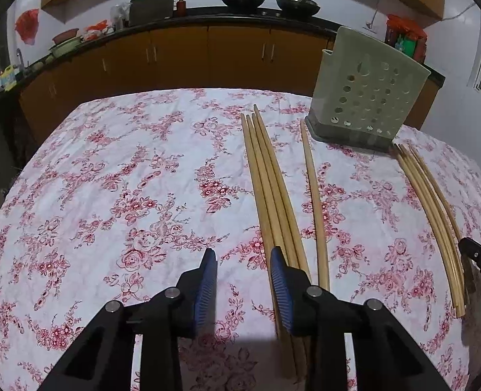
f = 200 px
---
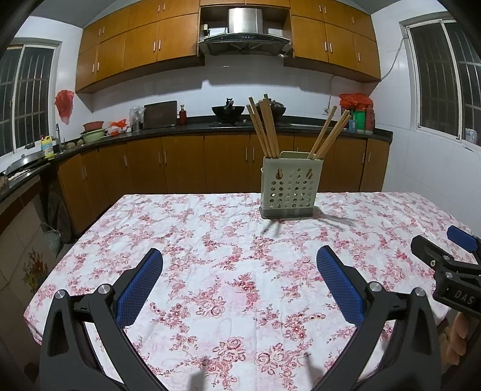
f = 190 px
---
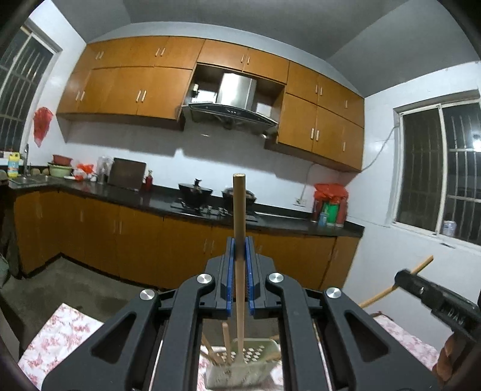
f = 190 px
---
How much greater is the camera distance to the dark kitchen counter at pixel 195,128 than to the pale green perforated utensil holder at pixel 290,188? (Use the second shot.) 107.7 cm
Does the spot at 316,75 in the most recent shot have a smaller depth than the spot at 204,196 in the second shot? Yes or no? no
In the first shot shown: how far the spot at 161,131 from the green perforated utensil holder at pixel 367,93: 24.2 cm
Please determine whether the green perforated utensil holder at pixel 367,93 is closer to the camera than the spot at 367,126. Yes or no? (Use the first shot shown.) yes
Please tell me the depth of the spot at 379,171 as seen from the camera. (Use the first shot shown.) 20.5 cm
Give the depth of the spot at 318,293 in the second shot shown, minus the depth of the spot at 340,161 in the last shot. -151.6 cm
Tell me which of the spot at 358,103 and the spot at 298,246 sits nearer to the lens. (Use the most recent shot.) the spot at 298,246
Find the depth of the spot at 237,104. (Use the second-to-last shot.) 184.4 cm
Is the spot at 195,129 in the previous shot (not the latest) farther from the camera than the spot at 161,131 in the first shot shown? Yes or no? yes
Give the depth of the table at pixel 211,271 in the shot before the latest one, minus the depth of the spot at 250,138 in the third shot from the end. 5.6 cm
